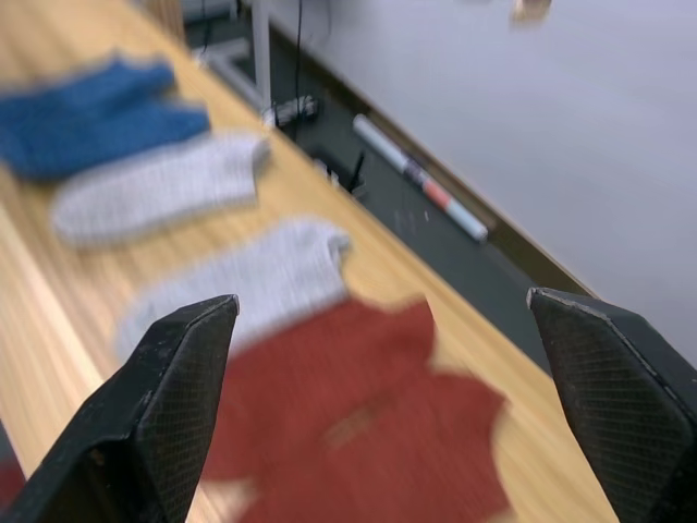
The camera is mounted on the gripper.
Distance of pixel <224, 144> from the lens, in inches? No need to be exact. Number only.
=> 17
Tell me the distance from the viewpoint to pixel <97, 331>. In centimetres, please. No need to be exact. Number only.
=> 29
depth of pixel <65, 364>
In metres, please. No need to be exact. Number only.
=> 0.28
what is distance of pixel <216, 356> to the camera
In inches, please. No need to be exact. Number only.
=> 3
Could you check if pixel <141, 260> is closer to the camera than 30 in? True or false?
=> True
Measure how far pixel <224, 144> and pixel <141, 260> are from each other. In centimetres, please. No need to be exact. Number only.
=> 16
